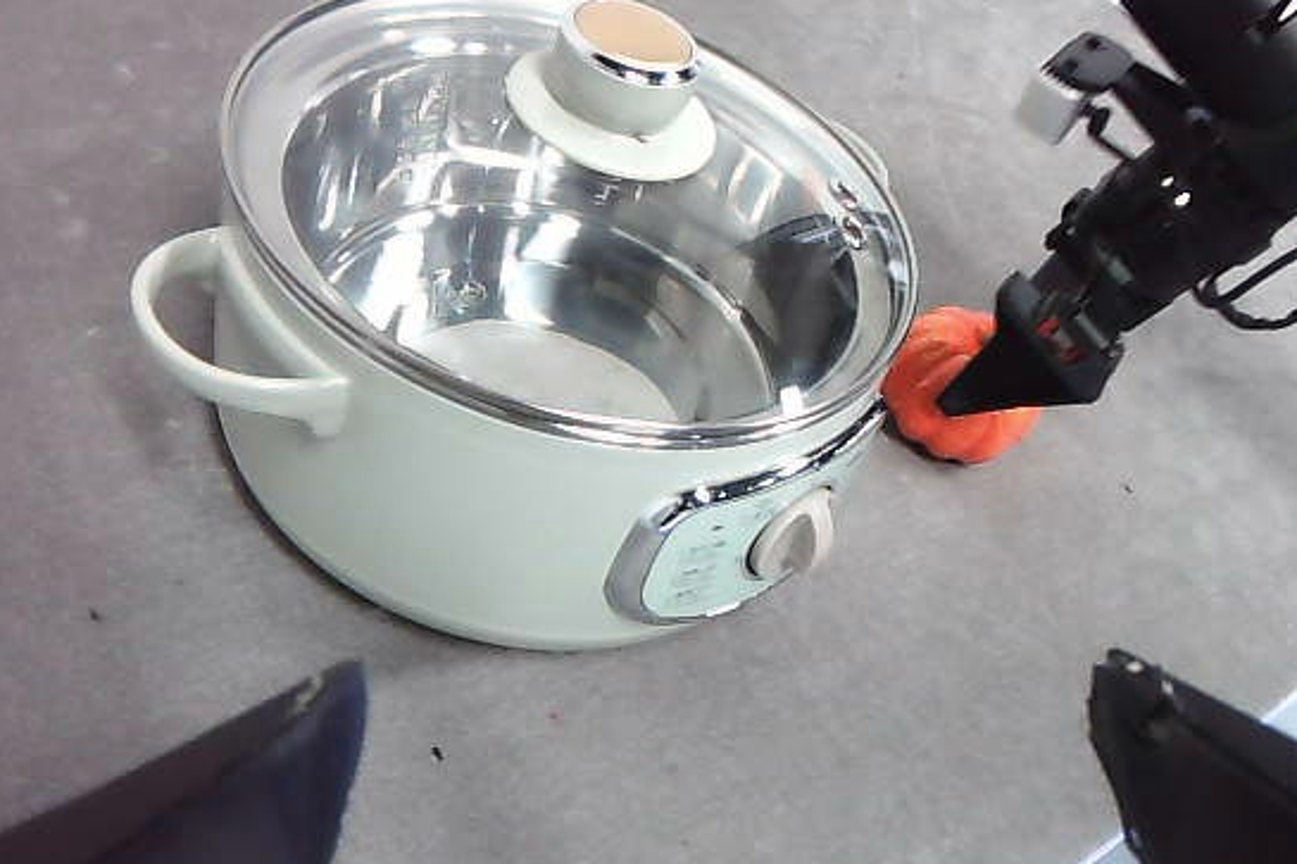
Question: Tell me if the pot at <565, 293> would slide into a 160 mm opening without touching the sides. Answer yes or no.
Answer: No

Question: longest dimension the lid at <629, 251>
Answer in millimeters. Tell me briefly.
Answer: It's 237 mm long.

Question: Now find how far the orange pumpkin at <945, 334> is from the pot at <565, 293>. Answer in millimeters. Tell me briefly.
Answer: Just about 187 mm.

